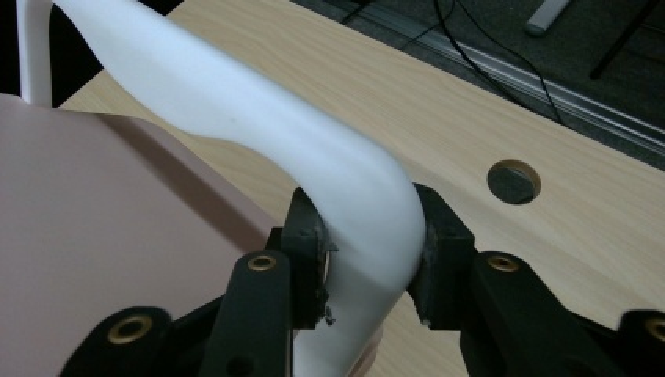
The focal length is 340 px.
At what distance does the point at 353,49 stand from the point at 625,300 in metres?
0.384

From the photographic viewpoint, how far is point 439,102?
0.389 meters

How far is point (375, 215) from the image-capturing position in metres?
0.078

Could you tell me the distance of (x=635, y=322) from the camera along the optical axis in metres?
0.060

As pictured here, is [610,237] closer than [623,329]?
No

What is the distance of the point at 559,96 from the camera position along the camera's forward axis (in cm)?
106.5

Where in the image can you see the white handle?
(259, 118)

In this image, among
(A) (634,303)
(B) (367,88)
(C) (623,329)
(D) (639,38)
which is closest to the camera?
(C) (623,329)

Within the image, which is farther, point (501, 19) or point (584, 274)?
point (501, 19)

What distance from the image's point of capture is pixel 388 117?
0.392 meters

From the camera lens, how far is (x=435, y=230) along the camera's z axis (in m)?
0.079

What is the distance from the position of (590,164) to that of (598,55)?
3.514 ft

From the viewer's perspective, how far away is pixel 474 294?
69 mm

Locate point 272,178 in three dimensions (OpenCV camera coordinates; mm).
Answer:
(-66, -12, 382)

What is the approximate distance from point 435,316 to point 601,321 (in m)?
0.290

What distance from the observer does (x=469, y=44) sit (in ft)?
3.957

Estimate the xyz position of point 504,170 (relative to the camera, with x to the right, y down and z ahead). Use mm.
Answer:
(180, -19, 352)
